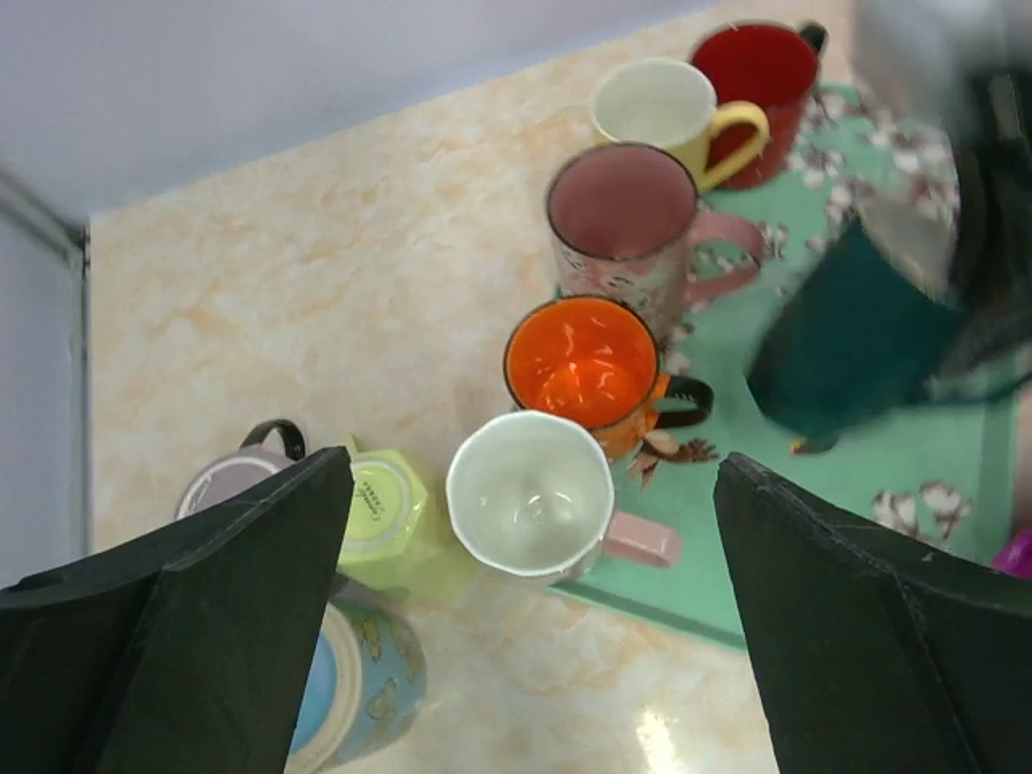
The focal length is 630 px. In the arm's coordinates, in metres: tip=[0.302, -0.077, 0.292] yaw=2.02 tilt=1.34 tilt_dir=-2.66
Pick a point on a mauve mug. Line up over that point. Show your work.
Mauve mug: at (629, 224)
Where the gripper would land: (586, 615)
Error right in the picture ≈ 0.038 m
Error up in the picture ≈ 0.204 m
Picture right, in the arm's axes = (cos(yaw), sin(yaw)) = (cos(2.02), sin(2.02)) = (-0.434, 0.901)
Picture up, in the arm's axes = (-sin(yaw), cos(yaw)) = (-0.901, -0.434)
Move = error right · picture right + error up · picture up = 0.038 · (-0.434, 0.901) + 0.204 · (-0.901, -0.434) = (-0.200, -0.054) m
Target = tip + move = (0.302, -0.077) + (-0.200, -0.054) = (0.102, -0.131) m
Length of the move = √((-0.200)² + (-0.054)²) = 0.207 m
Lined up before the move (within 0.02 m)? 0.207 ≥ 0.02, so no
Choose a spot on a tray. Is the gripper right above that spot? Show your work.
Tray: at (929, 471)
Where the gripper would land: (586, 615)
Error right in the picture ≈ 0.219 m
Error up in the picture ≈ 0.083 m
Picture right, in the arm's axes = (cos(yaw), sin(yaw)) = (cos(2.02), sin(2.02)) = (-0.434, 0.901)
Picture up, in the arm's axes = (-sin(yaw), cos(yaw)) = (-0.901, -0.434)
Move = error right · picture right + error up · picture up = 0.219 · (-0.434, 0.901) + 0.083 · (-0.901, -0.434) = (-0.170, 0.161) m
Target = tip + move = (0.302, -0.077) + (-0.170, 0.161) = (0.132, 0.084) m
Length of the move = √((-0.170)² + 0.161²) = 0.234 m
Lined up (within 0.02 m)? 0.234 ≥ 0.02, so no
